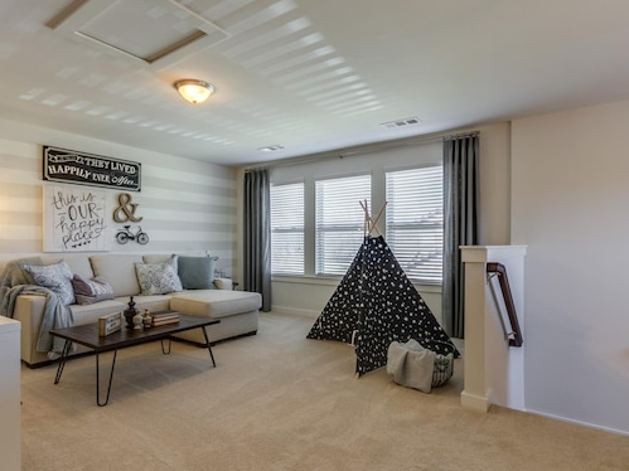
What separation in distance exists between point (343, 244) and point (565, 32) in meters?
3.38

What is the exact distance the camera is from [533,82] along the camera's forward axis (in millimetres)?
3077

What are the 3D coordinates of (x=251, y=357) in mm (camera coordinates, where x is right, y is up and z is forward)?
(-607, -1160, 3546)

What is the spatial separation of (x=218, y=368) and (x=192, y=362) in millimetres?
330

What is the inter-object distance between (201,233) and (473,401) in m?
4.42

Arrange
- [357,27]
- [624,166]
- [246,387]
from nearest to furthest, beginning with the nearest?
[357,27]
[246,387]
[624,166]

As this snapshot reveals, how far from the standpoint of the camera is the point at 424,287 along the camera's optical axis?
458cm

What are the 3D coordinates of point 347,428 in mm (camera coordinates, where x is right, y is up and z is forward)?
(189, -1142, 2221)

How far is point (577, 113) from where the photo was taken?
3715 mm

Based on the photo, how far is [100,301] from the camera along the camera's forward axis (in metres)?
3.76

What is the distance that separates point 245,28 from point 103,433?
8.17 feet

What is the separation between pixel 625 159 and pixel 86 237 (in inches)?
221

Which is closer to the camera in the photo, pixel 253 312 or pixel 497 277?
pixel 497 277

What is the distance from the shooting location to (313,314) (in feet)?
17.9

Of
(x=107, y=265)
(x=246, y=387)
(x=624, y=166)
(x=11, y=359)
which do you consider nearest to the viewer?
(x=11, y=359)

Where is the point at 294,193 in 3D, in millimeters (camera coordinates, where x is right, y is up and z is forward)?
(-321, 645, 5747)

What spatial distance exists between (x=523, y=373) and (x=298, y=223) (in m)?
3.37

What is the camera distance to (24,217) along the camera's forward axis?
385 centimetres

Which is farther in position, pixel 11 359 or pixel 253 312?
pixel 253 312

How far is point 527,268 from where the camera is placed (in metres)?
3.94

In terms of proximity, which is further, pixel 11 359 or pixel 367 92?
pixel 367 92

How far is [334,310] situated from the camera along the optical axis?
13.8 feet

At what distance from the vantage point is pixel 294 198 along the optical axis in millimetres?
5742
